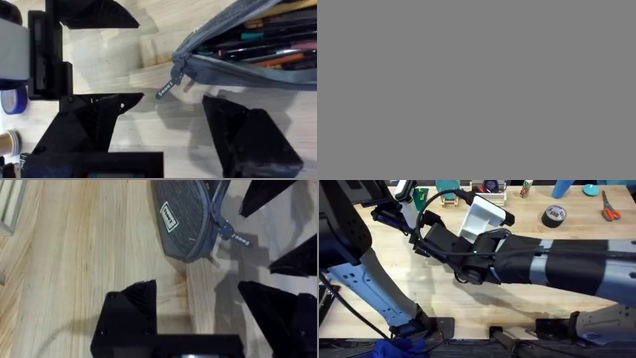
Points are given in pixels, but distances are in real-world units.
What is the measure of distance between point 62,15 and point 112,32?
0.138 meters

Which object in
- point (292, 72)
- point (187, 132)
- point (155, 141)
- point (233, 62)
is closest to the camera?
point (292, 72)

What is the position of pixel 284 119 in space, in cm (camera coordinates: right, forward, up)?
(15.3, 22.4, -4.1)

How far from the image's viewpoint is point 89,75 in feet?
1.269

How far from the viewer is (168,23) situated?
29.7 cm

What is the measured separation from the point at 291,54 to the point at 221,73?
0.239 ft

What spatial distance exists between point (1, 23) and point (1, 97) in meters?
0.463

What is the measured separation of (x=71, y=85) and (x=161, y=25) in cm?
17.0

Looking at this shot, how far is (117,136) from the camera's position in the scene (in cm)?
35.3

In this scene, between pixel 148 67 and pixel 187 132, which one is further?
pixel 148 67

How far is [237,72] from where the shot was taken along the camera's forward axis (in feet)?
0.587

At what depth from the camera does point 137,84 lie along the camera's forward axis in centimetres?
32.9

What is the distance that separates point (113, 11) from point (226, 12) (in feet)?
0.475

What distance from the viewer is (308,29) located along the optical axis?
0.184 metres

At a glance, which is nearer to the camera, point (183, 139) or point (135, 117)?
point (183, 139)

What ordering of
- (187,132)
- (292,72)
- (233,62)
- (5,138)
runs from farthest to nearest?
(5,138) > (187,132) > (233,62) > (292,72)

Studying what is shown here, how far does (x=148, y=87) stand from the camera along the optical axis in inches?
12.46

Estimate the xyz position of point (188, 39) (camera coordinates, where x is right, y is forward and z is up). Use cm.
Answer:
(3.0, 19.0, 5.0)

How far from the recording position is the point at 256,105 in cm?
23.8

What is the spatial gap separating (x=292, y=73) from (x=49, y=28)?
0.810 feet

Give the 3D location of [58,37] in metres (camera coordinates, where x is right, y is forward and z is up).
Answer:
(-0.124, 0.218, 0.059)

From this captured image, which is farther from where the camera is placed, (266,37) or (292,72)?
(266,37)

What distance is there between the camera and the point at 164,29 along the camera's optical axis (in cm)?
30.0
